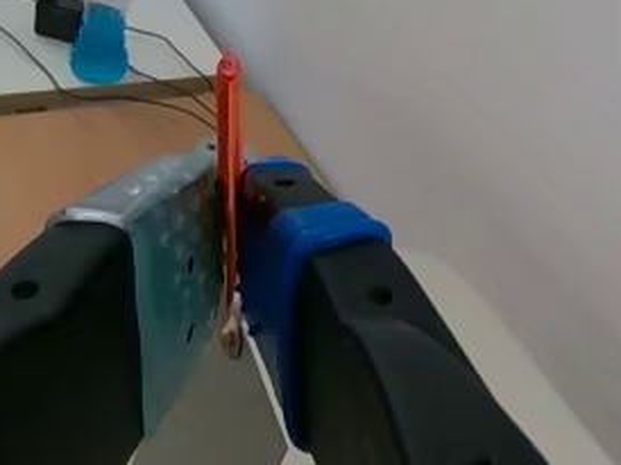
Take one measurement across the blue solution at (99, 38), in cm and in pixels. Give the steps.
Real size ~ 9.3 cm
Opposite edges: (99, 5), (99, 82)
Size in the image = 82 - 5 = 77 px
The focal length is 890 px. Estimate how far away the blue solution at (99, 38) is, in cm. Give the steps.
Depth = focal length * real size / size in the image = 890 * 9.3 / 77 = 107.5 cm
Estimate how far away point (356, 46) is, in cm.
97.8
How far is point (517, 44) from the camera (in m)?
0.78
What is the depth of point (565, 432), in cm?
57.9
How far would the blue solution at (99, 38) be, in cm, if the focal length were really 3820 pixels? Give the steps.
Depth = focal length * real size / size in the image = 3820 * 9.3 / 77 = 461.4 cm
